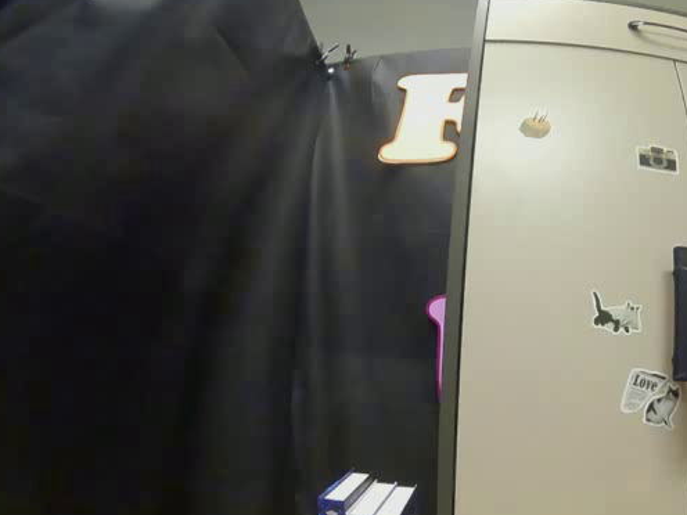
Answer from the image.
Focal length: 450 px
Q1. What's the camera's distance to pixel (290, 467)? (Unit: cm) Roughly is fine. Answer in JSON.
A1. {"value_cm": 82}

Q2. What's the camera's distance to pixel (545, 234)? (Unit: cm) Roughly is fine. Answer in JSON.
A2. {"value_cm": 39}

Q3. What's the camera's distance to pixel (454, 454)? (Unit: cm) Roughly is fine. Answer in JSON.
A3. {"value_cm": 37}

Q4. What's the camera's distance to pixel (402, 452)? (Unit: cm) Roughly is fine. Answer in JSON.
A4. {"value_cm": 83}

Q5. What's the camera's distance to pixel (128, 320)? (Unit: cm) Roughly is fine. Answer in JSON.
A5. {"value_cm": 52}

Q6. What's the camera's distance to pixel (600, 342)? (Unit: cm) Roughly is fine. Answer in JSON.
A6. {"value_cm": 35}

